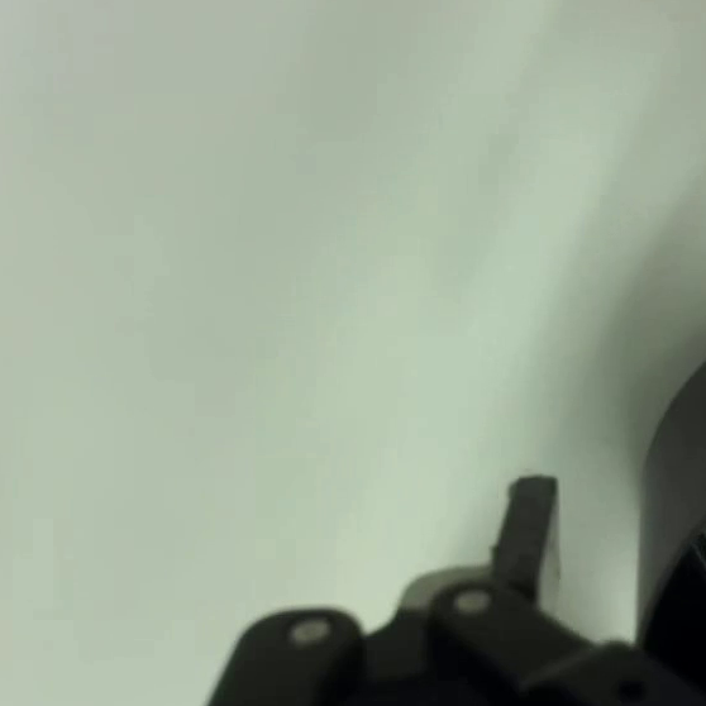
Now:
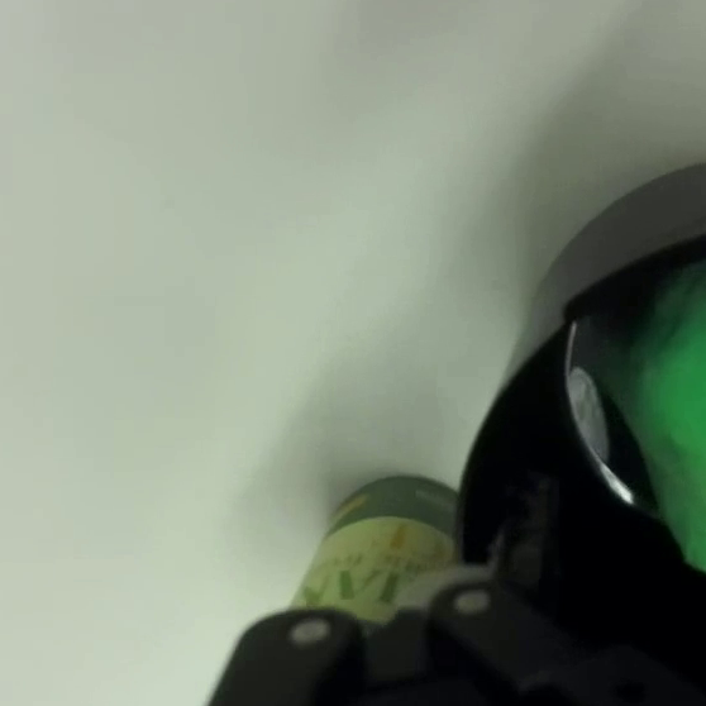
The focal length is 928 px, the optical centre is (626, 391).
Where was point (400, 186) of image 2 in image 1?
[516, 368]
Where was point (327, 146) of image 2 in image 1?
[447, 343]
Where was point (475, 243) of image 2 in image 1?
[589, 408]
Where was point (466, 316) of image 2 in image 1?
[587, 476]
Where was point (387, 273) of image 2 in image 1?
[511, 448]
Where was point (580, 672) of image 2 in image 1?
on the gripper
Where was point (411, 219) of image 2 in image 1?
[529, 395]
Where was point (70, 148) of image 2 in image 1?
[216, 383]
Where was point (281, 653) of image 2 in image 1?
on the gripper
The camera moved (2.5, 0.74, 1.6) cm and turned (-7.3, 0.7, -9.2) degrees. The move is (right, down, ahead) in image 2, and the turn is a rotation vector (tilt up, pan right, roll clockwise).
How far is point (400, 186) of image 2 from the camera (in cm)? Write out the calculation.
Same point in image 1: (516, 368)
Lens distortion: small
With the camera's turn undone = (516, 368) rotated by (7.3, -0.7, 9.2) degrees = (518, 230)
Shift in x = 518 - 400 = 118 px
Pixels from centre = 518 - 626 = -108 px
Depth = (focal length * move right - pixels from centre * move ahead) / shift = (928 * 2.5 - (-108) * 1.6) / 118 = (2320 - (-172.8)) / 118 = 2492.8 / 118 = 21.1 cm
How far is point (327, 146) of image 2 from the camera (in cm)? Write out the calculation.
Same point in image 1: (447, 343)
Lens distortion: small
With the camera's turn undone = (447, 343) rotated by (7.3, -0.7, 9.2) degrees = (452, 194)
Shift in x = 452 - 327 = 125 px
Pixels from centre = 452 - 626 = -174 px
Depth = (focal length * move right - pixels from centre * move ahead) / shift = (928 * 2.5 - (-174) * 1.6) / 125 = (2320 - (-278.4)) / 125 = 2598.4 / 125 = 20.8 cm
